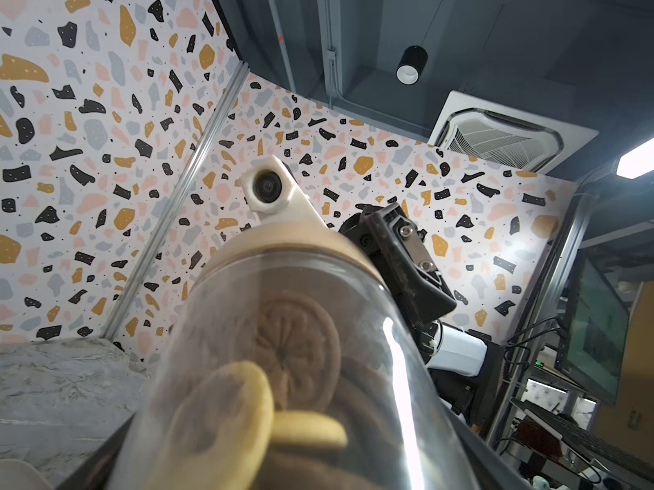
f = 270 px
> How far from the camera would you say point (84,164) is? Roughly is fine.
Roughly 0.56 metres
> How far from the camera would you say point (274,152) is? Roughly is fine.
Roughly 0.88 metres
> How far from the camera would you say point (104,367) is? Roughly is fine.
Roughly 0.60 metres
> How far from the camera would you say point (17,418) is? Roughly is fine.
Roughly 0.37 metres
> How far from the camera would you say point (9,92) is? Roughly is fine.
Roughly 0.41 metres
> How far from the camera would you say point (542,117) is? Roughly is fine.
Roughly 2.07 metres
